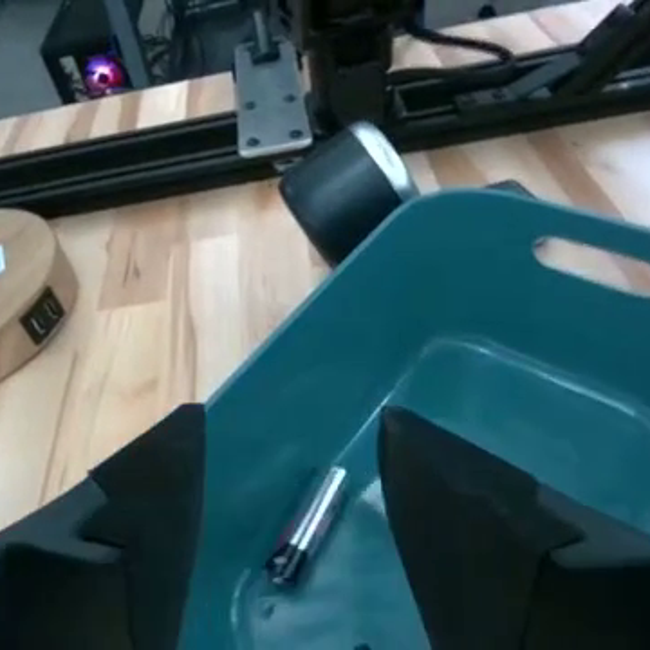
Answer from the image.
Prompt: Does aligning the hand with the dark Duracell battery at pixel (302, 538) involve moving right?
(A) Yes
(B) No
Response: A

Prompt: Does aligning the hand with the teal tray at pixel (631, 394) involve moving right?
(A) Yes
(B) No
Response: A

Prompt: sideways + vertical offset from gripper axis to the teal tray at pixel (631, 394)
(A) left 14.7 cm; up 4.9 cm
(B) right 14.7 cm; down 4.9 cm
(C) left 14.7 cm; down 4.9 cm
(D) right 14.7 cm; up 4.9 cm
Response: B

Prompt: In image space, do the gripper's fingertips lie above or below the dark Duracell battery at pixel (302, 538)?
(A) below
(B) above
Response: B

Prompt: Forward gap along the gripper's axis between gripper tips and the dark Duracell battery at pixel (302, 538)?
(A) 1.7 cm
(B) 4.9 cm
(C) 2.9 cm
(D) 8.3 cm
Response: D

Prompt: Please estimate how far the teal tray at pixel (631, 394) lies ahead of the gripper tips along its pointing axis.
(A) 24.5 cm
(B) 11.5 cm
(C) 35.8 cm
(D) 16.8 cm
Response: B

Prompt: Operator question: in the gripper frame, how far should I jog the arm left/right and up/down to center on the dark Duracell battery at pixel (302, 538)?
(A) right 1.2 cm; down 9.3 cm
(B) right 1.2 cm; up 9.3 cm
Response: A

